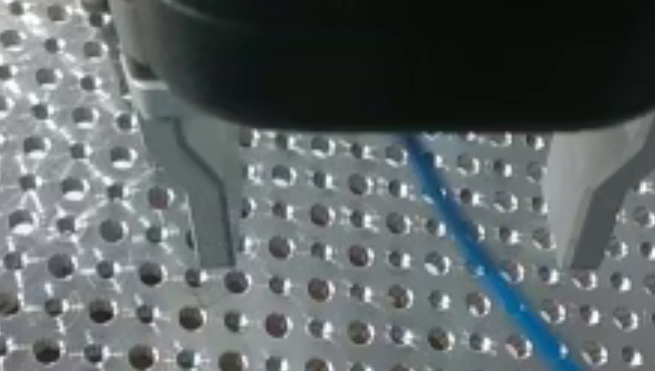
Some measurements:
[request] How far into the scene is the surface at (x=629, y=315), counting from the camera?
Options: 495 millimetres | 736 millimetres | 333 millimetres | 224 millimetres
[reply] 333 millimetres
[request] How far into the scene is the surface at (x=118, y=64), counting from the camera?
Options: 333 millimetres | 109 millimetres | 190 millimetres
[reply] 333 millimetres
[request] How far into the scene is the surface at (x=225, y=360), counting from the camera?
Options: 294 millimetres | 152 millimetres
[reply] 294 millimetres
[request] How far into the scene is the surface at (x=417, y=285), counting from the camera?
Options: 603 millimetres | 318 millimetres | 1146 millimetres | 2176 millimetres
[reply] 318 millimetres
[request] How far into the scene is the surface at (x=339, y=300), counting from the camera?
Options: 169 millimetres | 309 millimetres
[reply] 309 millimetres
[request] How far into the scene is the surface at (x=578, y=315), counting from the camera?
Options: 637 millimetres | 326 millimetres
[reply] 326 millimetres
[request] the camera and the surface at (x=64, y=46) more than 200 millimetres apart?
Options: No | Yes
[reply] Yes
